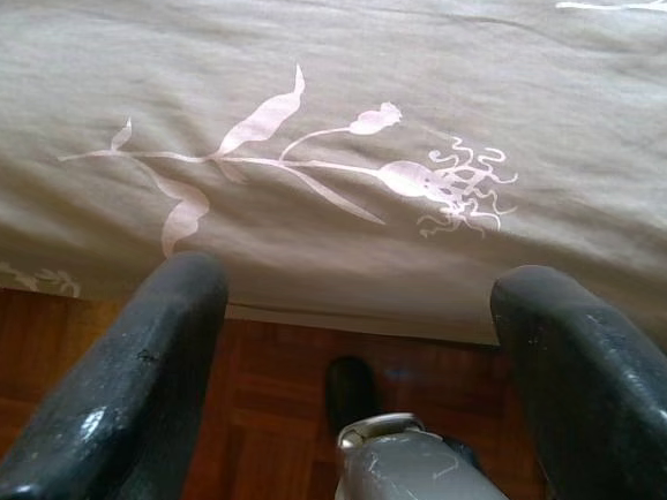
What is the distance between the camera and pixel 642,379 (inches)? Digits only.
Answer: 2.4
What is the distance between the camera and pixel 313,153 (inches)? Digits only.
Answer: 10.5
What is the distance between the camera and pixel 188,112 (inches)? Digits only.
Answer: 10.8
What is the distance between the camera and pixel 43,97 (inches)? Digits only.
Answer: 11.1
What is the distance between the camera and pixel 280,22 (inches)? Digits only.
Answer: 11.1
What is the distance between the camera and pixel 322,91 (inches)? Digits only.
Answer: 10.7
